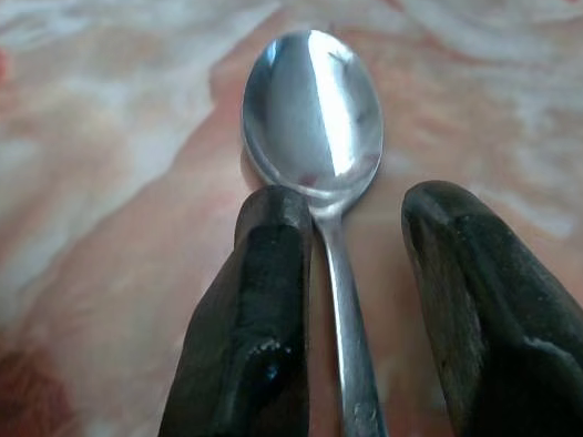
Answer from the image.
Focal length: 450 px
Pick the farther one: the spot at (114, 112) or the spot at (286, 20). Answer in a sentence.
The farther one is the spot at (286, 20).

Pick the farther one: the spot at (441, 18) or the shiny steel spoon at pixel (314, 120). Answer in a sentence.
The farther one is the spot at (441, 18).

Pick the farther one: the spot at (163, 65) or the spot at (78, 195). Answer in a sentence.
The farther one is the spot at (163, 65).

